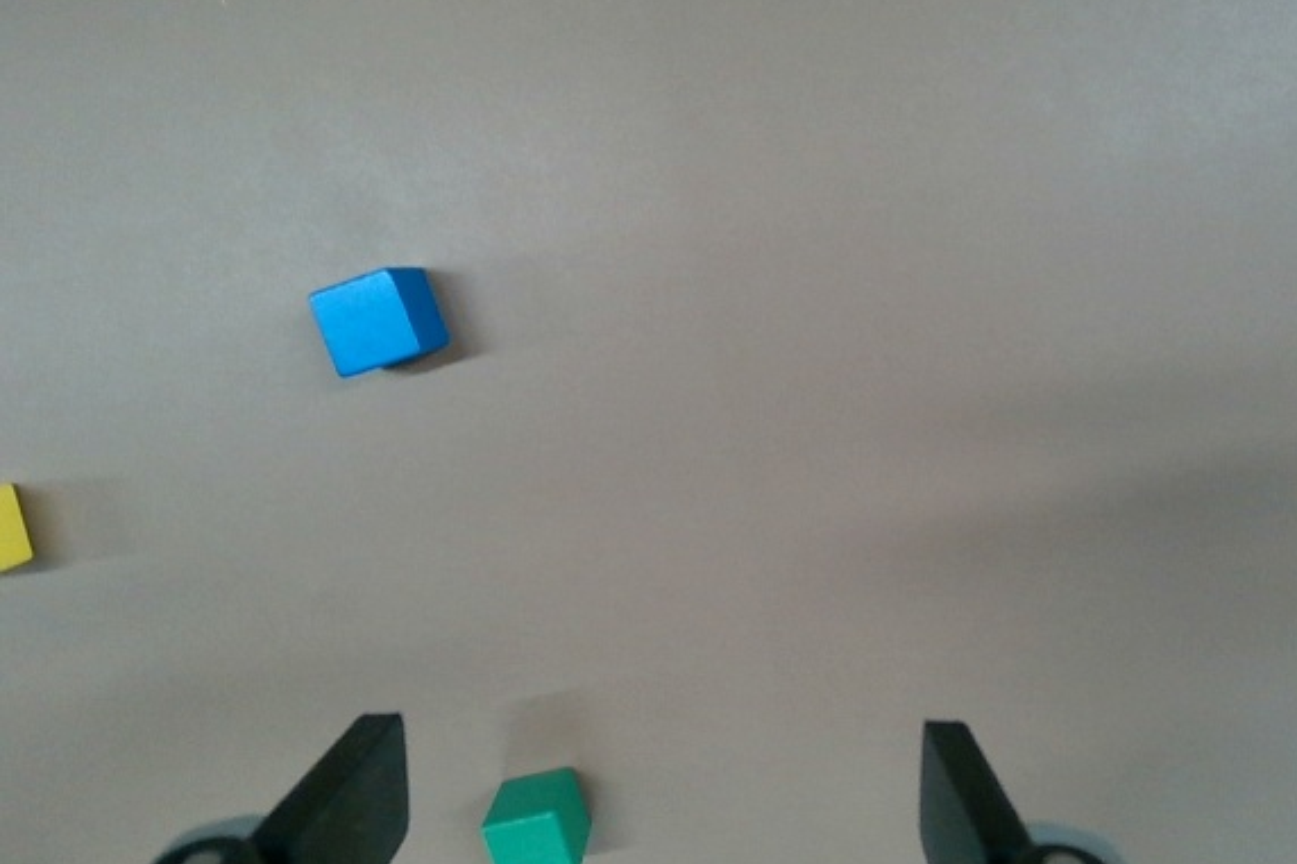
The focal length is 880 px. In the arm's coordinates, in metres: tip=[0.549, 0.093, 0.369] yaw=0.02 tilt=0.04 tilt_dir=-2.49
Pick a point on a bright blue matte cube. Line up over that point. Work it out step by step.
Bright blue matte cube: pixel (379, 318)
Spot straight below the gripper: (729, 434)
Offset right in the image ≈ -0.187 m
Offset up in the image ≈ 0.074 m
Image right, in the arm's axes = (cos(yaw), sin(yaw)) = (cos(0.02), sin(0.02)) = (1.000, 0.020)
Image up, in the arm's axes = (-sin(yaw), cos(yaw)) = (-0.020, 1.000)
Move = offset right · image right + offset up · image up = -0.187 · (1.000, 0.020) + 0.074 · (-0.020, 1.000) = (-0.188, 0.070) m
Goal = tip + move = (0.549, 0.093) + (-0.188, 0.070) = (0.361, 0.163) m
Distance to move = √((-0.188)² + 0.070²) = 0.201 m
Already lined up (within 0.02 m)? 0.201 ≥ 0.02, so no
